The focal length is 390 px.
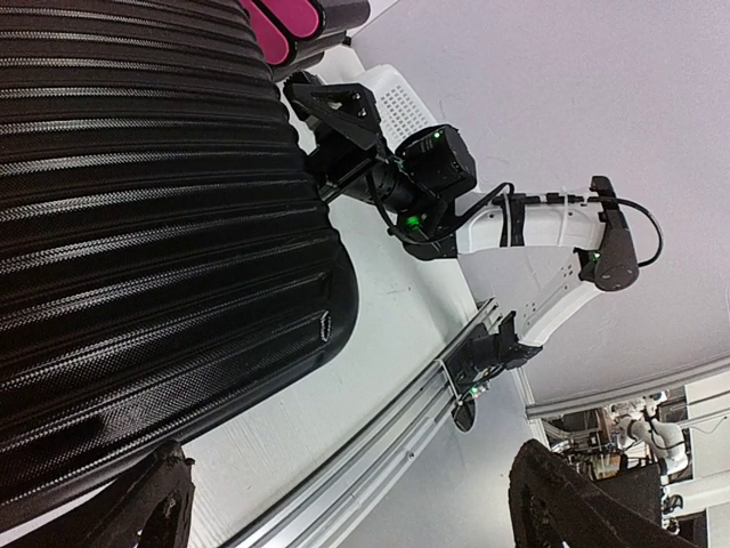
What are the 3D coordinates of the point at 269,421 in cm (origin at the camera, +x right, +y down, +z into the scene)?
(-9.4, 16.8, 39.9)

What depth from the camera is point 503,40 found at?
2.289 feet

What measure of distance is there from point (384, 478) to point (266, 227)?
40.9cm

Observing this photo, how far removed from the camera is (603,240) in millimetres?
387

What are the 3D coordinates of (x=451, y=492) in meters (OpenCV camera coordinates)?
(0.161, 0.378, 0.570)

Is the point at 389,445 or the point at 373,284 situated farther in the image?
the point at 373,284

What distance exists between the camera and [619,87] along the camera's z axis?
0.589 m

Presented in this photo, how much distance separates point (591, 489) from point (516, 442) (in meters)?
0.870

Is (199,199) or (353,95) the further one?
(353,95)

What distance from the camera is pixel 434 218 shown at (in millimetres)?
422

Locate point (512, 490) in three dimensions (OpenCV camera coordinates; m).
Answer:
(0.044, 0.062, 0.091)

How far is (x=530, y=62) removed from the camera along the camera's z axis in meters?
0.680

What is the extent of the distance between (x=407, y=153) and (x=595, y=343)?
66.3cm

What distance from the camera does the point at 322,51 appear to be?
2.001 ft

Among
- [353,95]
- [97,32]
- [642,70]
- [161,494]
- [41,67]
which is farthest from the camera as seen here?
[642,70]

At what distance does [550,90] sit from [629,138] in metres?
0.189

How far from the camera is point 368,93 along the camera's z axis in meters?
0.320

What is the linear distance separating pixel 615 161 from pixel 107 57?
81.2 centimetres

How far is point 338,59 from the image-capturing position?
78.1cm

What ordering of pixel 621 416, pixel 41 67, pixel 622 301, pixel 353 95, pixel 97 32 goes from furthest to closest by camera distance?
pixel 621 416, pixel 622 301, pixel 353 95, pixel 97 32, pixel 41 67

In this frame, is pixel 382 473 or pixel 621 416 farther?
pixel 621 416

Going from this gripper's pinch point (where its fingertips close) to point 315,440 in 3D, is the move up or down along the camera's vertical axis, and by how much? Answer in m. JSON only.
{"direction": "down", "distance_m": 0.151}

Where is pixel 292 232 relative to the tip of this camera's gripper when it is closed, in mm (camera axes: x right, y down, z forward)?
(-36, -74, 133)

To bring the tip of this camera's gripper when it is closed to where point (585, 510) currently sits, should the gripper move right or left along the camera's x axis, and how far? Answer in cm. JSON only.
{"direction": "right", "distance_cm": 4.6}

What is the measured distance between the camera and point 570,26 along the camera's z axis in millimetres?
607

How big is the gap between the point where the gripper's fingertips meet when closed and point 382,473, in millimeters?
440

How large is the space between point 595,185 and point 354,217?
0.372 metres
